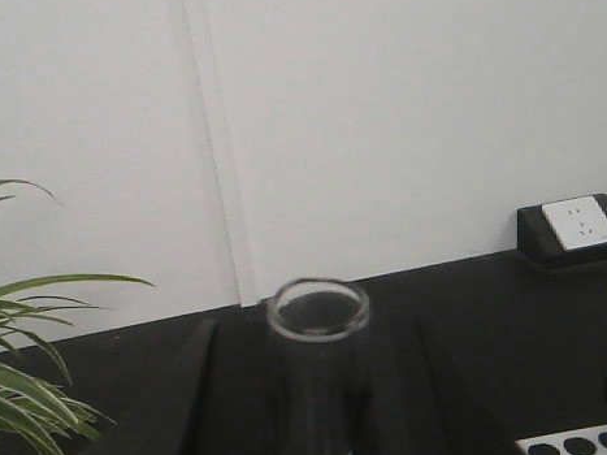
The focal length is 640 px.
Are the camera and the point at <576, 441> separated by more than 80 centimetres? Write 1 for yes and 0 for no.
0
Would you say the point at <51, 300> sits under 40 centimetres away from the camera? Write 1 for yes and 0 for no.
0
Is the point at <152, 252> nearer than 200 centimetres to the camera or not? Write 1 for yes and 0 for no.
1
How far is the point at <580, 27> from where the picture was taken? Use a full sentence.
As far as I can tell, the point at <580, 27> is 91.4 centimetres from the camera.
Please report the distance between the lens and the point at <389, 324>. Use a full sentence.
The camera sees the point at <389, 324> at a depth of 11.2 centimetres.
Compared to the point at <20, 447>, how much farther from the lens is the point at <256, 269>? Use a full sentence.
Relative to the camera, the point at <256, 269> is deeper than the point at <20, 447> by 23.1 centimetres.
How far is the point at <51, 300> away from the point at <256, 269>? Use a full sentence.
A straight line from the point at <51, 300> to the point at <256, 269> would be 29.1 centimetres long.
Checking: how far is the point at <389, 324> from the point at <20, 447>? Use a full sentence.
The segment joining the point at <389, 324> and the point at <20, 447> has a length of 74.2 centimetres.
